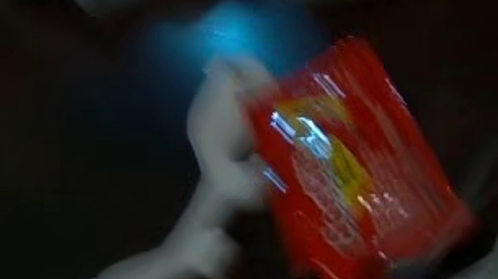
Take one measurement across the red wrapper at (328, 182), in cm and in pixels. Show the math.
Physical span ~ 4.6 cm
Edges: (274, 215), (420, 129)
Span in pixels = sqrt((420 - 274)**2 + (215 - 129)**2) = 169 px
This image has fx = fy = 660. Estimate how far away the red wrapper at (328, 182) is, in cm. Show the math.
Depth = focal length * physical span / span in pixels = 660 * 4.6 / 169 = 18.0 cm
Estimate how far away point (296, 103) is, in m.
0.193
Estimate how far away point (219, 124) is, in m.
0.202
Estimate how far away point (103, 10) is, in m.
0.287
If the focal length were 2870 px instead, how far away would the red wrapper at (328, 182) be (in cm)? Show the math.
Depth = focal length * physical span / span in pixels = 2870 * 4.6 / 169 = 78.1 cm
